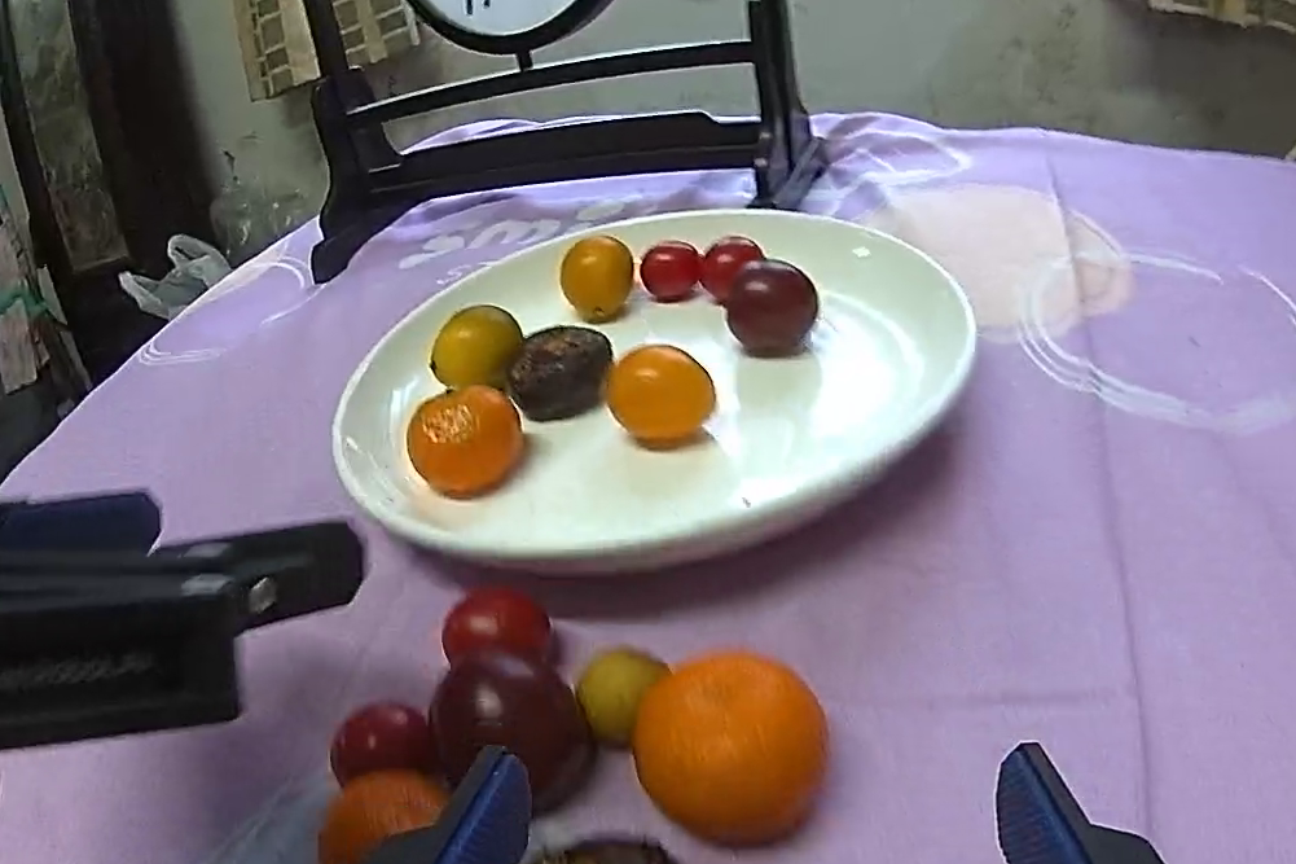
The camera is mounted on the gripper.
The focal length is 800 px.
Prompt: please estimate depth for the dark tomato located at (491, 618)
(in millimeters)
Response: Approximately 212 mm.

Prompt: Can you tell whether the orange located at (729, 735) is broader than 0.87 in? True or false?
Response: True.

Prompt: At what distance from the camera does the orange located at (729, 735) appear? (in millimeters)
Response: Approximately 171 mm.

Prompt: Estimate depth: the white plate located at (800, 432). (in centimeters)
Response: Approximately 29.0 cm.

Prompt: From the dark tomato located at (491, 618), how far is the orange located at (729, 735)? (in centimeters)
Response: Approximately 8.3 cm.

